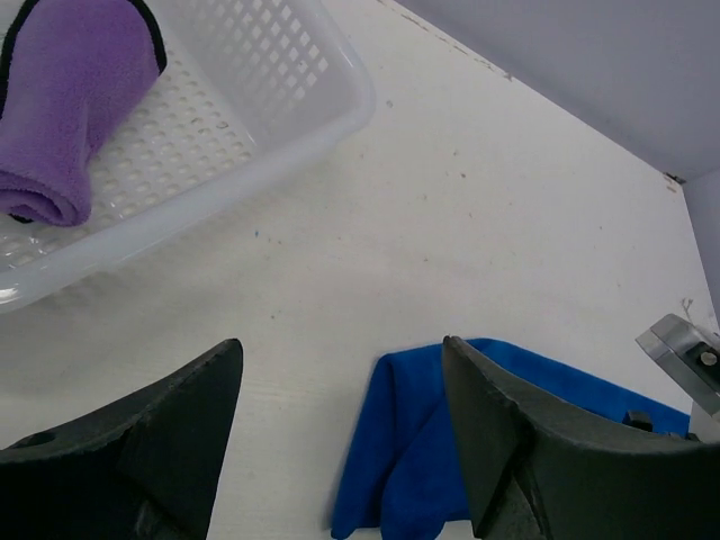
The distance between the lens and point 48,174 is 20.7 centimetres.
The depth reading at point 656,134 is 71.8 centimetres.
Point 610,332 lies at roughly 52.3 centimetres from the camera.
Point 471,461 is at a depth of 11.5 centimetres.
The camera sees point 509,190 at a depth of 50.6 centimetres.
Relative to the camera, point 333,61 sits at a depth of 28.4 centimetres.
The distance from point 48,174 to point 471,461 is 22.4 centimetres.
